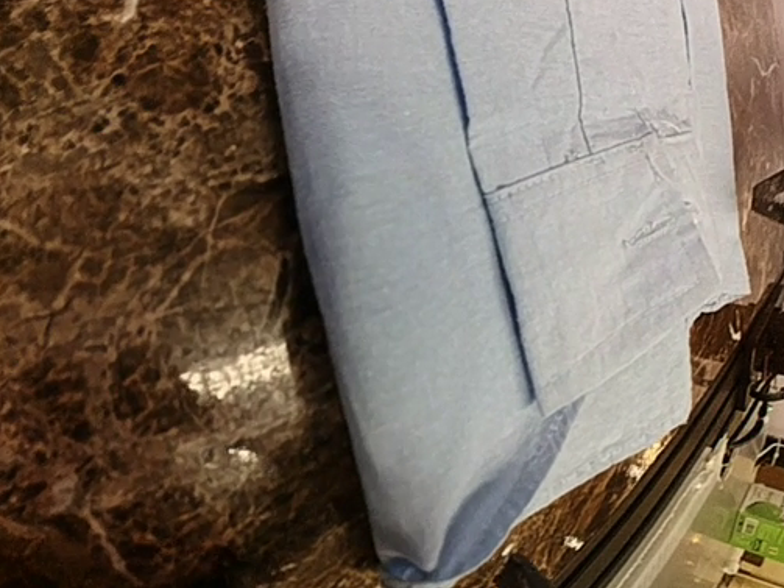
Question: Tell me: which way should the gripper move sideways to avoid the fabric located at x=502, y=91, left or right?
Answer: left

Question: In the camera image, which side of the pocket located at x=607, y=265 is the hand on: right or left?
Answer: left

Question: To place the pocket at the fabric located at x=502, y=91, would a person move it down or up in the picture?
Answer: up

